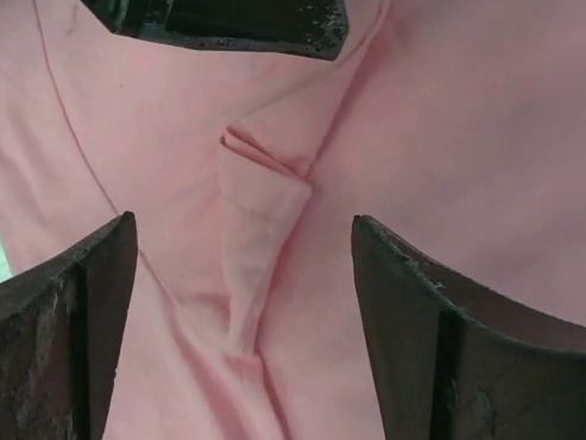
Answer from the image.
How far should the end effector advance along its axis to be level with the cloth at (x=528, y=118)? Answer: Approx. 4.3 centimeters.
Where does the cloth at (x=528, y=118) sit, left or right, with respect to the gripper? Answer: Right.
